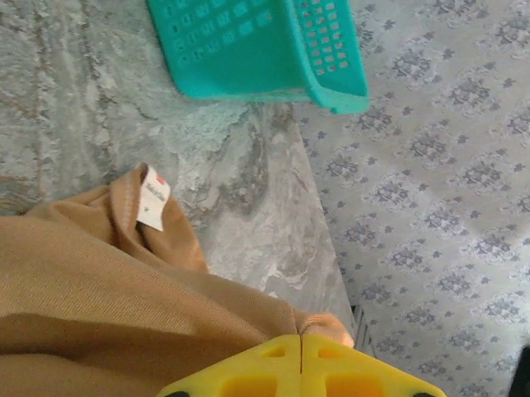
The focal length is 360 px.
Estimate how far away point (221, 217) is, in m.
0.282
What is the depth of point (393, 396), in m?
0.062
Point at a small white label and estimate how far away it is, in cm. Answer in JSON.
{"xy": [154, 196], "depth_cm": 19.7}
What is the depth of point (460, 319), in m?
0.608
